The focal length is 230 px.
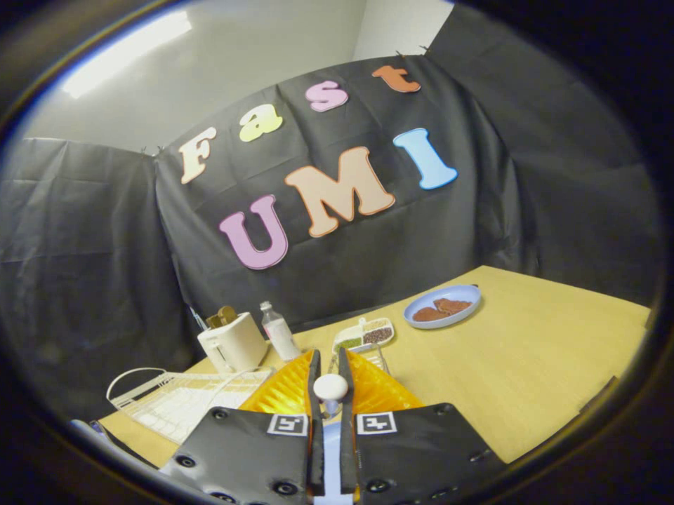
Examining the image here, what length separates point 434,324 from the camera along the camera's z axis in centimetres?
44.2

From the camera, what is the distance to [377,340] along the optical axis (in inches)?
18.51

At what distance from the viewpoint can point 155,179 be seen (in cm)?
95.8

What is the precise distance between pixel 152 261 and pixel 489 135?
5.372 ft

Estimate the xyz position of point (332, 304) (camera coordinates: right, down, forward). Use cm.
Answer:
(-1.8, 24.3, 90.9)

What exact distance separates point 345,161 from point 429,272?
1.930ft

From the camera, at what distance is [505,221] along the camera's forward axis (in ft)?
2.313

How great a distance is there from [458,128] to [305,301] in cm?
106.6

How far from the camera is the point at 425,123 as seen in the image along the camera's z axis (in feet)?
2.517

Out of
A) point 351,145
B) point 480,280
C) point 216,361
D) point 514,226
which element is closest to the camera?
point 216,361

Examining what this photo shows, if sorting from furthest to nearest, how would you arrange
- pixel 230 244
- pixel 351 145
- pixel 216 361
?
pixel 230 244 > pixel 351 145 > pixel 216 361

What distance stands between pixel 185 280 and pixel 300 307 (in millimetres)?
585

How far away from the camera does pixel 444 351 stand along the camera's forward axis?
1.147 ft

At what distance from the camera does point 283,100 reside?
34.59 inches

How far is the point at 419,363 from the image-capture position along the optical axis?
34.5 cm

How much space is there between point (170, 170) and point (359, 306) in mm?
1290

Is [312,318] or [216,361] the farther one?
[312,318]

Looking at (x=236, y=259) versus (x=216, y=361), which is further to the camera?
(x=236, y=259)

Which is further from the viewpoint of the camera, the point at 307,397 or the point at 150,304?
the point at 150,304

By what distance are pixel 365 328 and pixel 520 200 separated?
32.30 inches

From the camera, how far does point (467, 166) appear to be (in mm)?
722

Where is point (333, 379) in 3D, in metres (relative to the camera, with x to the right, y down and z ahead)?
(-0.001, 0.061, 0.082)

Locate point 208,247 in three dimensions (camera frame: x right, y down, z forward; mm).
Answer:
(-608, -34, 968)
